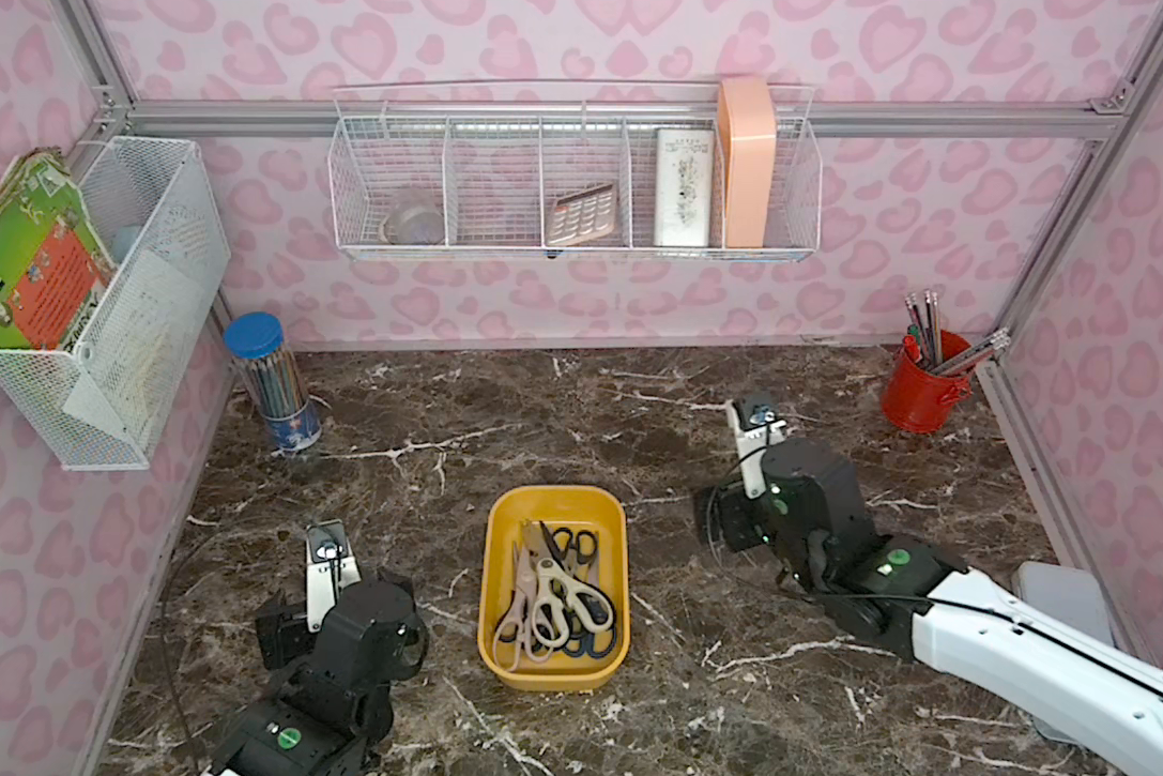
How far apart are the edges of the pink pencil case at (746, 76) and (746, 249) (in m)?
0.186
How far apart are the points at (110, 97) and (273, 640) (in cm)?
65.9
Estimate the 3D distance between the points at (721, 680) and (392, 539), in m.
0.438
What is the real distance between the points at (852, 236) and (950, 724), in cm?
64.1
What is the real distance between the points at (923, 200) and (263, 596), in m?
1.002
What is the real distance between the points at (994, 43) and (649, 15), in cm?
40.3
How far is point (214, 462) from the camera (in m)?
1.100
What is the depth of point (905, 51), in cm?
93.5
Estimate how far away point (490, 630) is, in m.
0.897
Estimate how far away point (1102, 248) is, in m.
1.045
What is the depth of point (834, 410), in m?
1.151
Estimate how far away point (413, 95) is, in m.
0.967
